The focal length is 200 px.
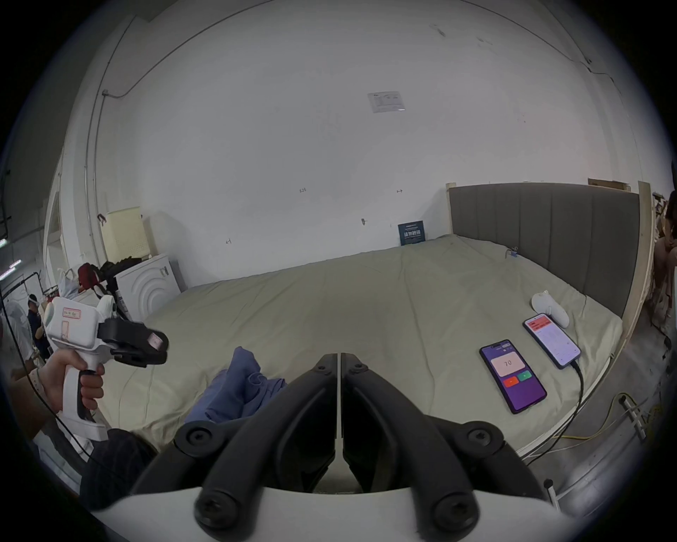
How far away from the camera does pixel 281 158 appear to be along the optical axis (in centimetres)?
115.5

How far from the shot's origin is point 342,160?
1150mm

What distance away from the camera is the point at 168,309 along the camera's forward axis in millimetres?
930

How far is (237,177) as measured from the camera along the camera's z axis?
1.197 meters

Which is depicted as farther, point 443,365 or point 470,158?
point 470,158

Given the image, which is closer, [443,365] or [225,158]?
[443,365]

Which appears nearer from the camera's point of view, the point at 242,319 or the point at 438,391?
the point at 438,391

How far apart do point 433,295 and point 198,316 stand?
960 millimetres

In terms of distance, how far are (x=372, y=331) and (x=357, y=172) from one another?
1.042 m

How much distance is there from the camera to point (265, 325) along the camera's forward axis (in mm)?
601

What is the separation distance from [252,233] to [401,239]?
1036mm

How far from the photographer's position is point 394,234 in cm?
129.0

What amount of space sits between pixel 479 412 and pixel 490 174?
1.583 m

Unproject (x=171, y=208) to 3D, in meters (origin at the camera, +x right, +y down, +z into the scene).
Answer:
(-1.428, -0.542, 1.268)

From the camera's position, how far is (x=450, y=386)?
278 mm

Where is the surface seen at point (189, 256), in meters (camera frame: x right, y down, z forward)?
(-1.267, -0.130, 1.399)

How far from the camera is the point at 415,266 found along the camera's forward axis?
791mm
